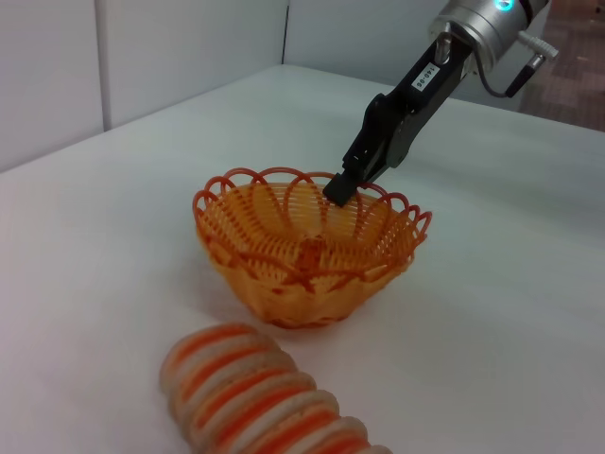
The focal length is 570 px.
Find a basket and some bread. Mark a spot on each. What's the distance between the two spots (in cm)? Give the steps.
Basket: pixel (303, 292), depth ≈ 29.5 cm
Bread: pixel (253, 395), depth ≈ 24.7 cm
Gap across the image ≈ 4.5 cm
Depth gap = 29.5 − 24.7 = 4.8 cm
Total distance = √(gap across the image² + depth gap²) = √(4.5² + 4.8²) = 6.6 cm
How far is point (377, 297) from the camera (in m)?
0.37
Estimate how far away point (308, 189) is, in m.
0.41
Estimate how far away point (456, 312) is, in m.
0.37
